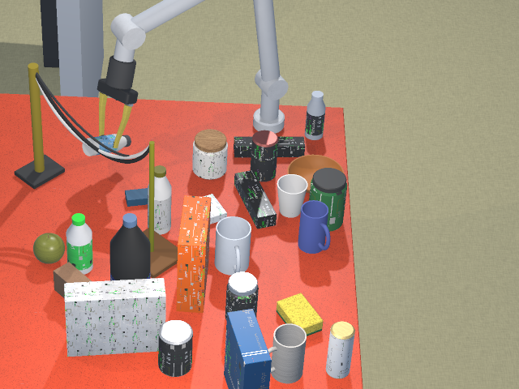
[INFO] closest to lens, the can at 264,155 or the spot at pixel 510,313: the can at 264,155
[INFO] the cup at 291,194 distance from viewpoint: 351 cm
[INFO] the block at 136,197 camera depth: 357 cm
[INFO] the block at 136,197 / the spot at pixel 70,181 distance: 19 cm
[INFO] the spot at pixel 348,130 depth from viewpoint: 490 cm
